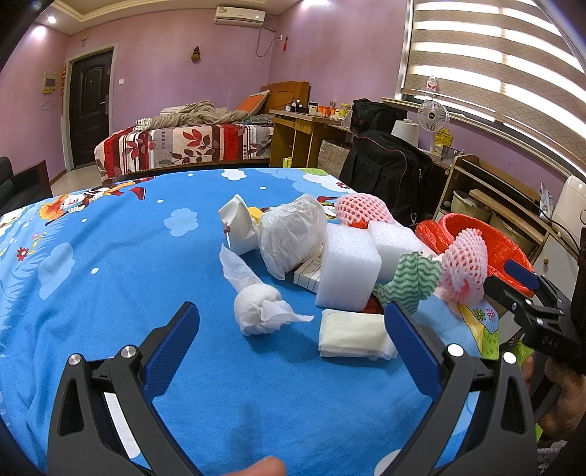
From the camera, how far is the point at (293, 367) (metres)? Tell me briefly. The point at (293, 367) appears at a camera distance of 0.161 metres.
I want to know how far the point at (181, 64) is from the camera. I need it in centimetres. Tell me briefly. The point at (181, 64) appears at a camera distance of 234.1 centimetres.
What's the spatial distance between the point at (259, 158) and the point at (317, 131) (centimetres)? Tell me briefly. The estimated distance from the point at (317, 131) to the point at (259, 158) is 94.0 centimetres.
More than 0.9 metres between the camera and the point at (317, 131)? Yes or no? yes
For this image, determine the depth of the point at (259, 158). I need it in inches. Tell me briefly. The depth of the point at (259, 158) is 89.4 inches.
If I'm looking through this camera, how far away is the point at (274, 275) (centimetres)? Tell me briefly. The point at (274, 275) is at a depth of 23.4 centimetres.
